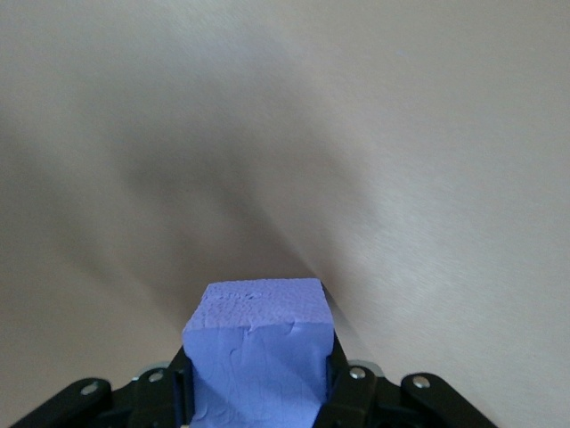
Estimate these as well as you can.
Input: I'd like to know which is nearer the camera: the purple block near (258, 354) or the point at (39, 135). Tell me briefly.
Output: The nearer one is the purple block near (258, 354).
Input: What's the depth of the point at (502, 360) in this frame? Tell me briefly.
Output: 18.1 centimetres or so.
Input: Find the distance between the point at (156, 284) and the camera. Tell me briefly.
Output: Approximately 19.3 centimetres.
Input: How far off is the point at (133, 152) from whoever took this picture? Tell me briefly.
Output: Estimated at 18.9 centimetres.
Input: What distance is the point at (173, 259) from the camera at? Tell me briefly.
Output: It's 19.1 centimetres away.
